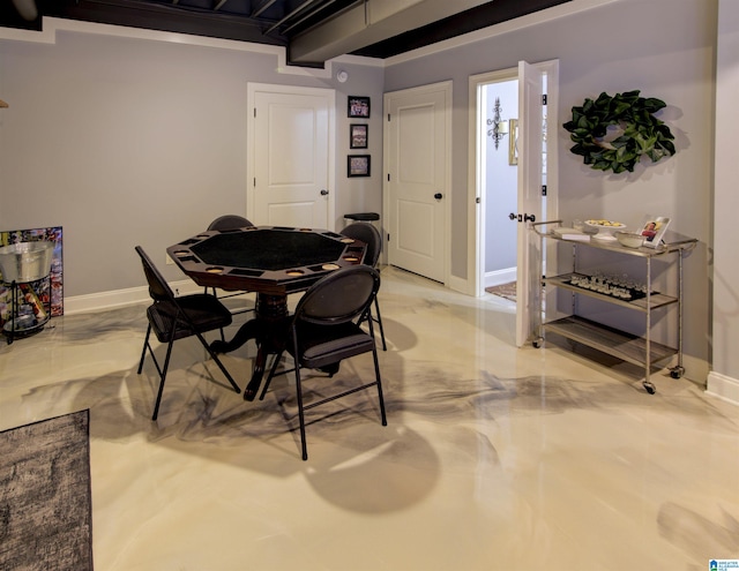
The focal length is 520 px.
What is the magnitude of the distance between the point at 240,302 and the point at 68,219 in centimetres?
167

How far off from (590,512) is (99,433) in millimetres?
2379

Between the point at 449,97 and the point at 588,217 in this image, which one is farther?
the point at 449,97

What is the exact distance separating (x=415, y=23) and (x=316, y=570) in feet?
12.4

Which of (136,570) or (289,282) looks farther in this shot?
(289,282)

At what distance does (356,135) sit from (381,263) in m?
1.61

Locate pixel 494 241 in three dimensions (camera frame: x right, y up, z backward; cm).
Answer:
(137, 48, -571)

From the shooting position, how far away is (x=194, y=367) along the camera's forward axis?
3.55 meters

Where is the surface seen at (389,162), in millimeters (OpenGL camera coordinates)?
(246, 1506, -6359)

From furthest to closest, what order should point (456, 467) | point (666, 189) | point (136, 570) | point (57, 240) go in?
point (57, 240) > point (666, 189) > point (456, 467) > point (136, 570)

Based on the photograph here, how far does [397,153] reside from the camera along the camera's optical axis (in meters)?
6.23

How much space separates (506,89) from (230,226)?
10.7 ft

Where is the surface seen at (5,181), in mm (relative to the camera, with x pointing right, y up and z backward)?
(-3031, 865, -4340)

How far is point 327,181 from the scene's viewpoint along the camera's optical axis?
6105mm

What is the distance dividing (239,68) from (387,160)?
201 centimetres

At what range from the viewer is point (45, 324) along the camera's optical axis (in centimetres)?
446

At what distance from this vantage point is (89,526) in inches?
80.0

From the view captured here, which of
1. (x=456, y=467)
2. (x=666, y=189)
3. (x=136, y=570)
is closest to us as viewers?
(x=136, y=570)

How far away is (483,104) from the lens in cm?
502

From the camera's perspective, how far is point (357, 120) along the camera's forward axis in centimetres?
619

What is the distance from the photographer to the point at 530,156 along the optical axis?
3.68 metres

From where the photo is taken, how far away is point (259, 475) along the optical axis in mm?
2357
